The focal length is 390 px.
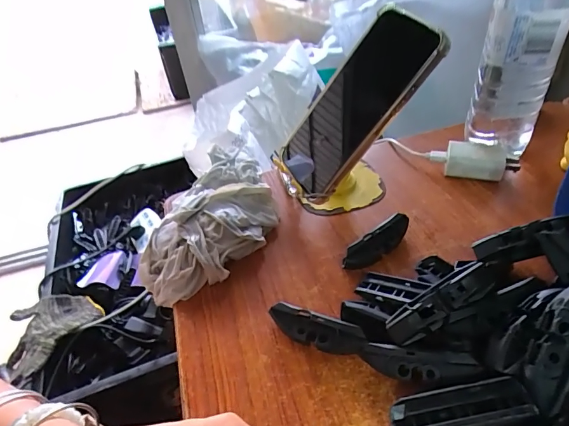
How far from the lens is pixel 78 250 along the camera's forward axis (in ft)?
2.887

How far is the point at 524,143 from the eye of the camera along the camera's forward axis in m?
0.418

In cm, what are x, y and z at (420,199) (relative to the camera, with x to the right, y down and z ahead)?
(13.3, -1.3, 38.5)

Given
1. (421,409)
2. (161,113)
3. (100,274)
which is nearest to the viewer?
(421,409)

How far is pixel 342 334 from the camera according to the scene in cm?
26.3

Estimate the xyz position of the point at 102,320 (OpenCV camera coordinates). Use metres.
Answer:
(-0.319, 0.189, 0.687)

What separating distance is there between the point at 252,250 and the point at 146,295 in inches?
17.69

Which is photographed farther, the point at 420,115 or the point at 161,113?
the point at 161,113

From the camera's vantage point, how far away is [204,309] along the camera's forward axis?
0.312m

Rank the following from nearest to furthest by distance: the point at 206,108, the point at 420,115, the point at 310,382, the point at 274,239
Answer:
1. the point at 310,382
2. the point at 274,239
3. the point at 206,108
4. the point at 420,115

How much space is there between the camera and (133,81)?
97.09 inches

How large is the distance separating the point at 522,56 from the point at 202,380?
0.386 m

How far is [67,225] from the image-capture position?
940 mm

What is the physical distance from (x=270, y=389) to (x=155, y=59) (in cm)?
229.6

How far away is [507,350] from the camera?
22.2cm

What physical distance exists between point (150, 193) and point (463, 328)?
901 millimetres

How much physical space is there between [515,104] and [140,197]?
86.3 centimetres

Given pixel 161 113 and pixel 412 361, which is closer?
pixel 412 361

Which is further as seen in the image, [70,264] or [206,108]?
[70,264]

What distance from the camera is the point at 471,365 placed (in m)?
0.226

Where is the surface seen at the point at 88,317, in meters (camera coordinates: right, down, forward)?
(-0.347, 0.185, 0.693)

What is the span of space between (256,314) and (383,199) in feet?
0.576

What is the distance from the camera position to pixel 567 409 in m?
0.194
